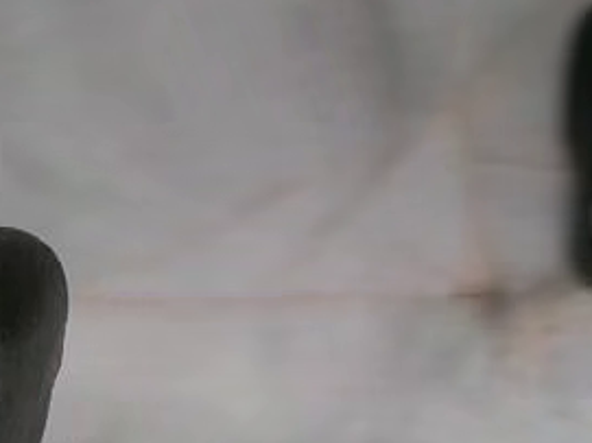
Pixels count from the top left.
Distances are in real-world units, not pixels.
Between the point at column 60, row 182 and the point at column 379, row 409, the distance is 274 millimetres.
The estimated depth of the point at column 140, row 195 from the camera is 607 millimetres.
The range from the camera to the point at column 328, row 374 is 620 millimetres.
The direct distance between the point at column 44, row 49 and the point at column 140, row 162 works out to 100 millimetres.
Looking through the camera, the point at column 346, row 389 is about 621 millimetres away.
